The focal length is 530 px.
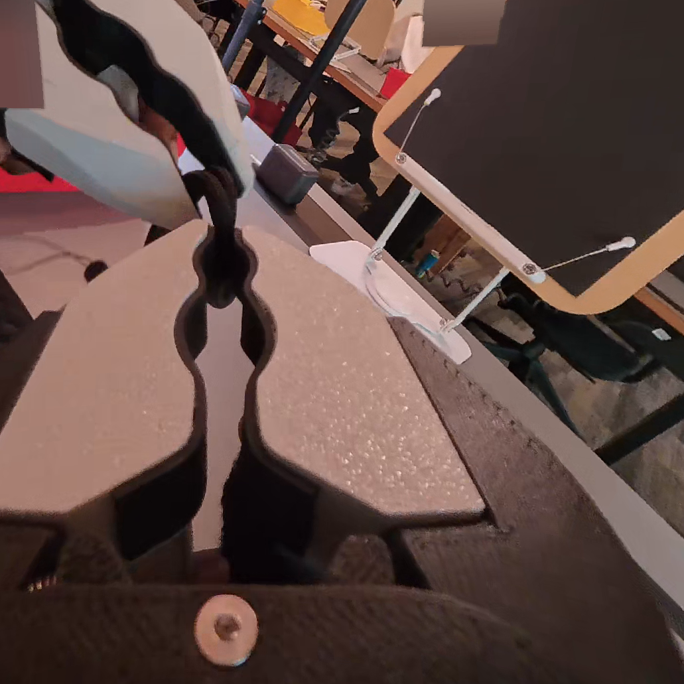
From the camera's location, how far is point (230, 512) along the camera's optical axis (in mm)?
362

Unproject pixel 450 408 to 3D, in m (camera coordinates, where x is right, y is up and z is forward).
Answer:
(0.014, -0.009, 0.085)

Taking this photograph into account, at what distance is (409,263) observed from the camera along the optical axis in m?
2.995

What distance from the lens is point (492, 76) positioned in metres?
0.624

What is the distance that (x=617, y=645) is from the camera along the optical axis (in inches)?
2.56

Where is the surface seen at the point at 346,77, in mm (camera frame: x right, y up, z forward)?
(11, 1004, 1934)

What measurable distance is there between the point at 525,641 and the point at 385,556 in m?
0.014

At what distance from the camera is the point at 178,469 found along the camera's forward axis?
7.0 cm

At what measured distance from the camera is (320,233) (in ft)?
2.523

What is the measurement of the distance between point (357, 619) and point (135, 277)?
0.228ft

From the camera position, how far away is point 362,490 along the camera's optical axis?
2.84 inches

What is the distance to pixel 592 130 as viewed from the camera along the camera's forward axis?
23.39 inches

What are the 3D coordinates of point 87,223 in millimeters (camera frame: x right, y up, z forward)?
(-241, 112, 457)

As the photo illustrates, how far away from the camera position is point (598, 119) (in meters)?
0.593
